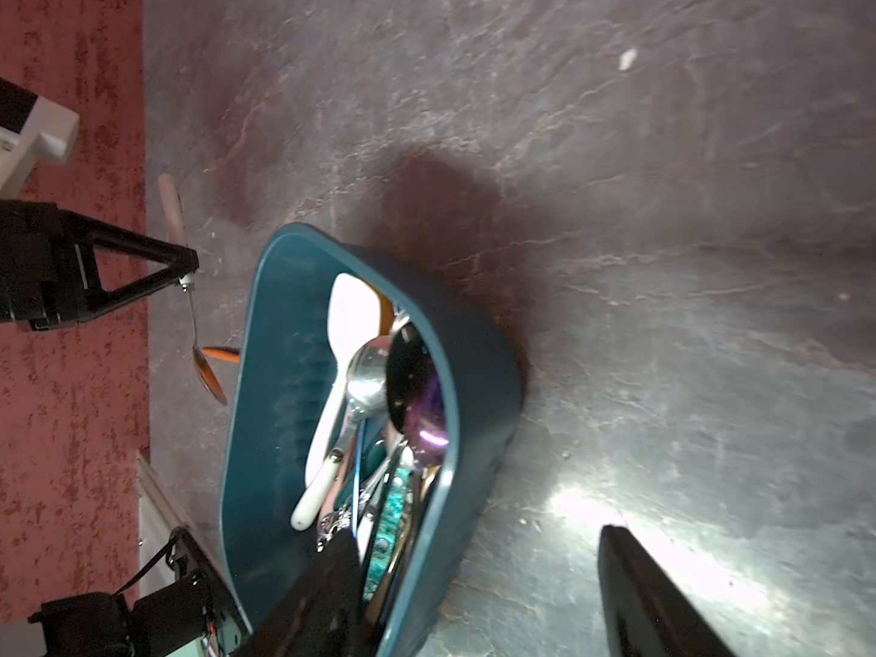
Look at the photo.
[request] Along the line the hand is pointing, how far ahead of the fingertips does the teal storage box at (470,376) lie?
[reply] 0.067 m.
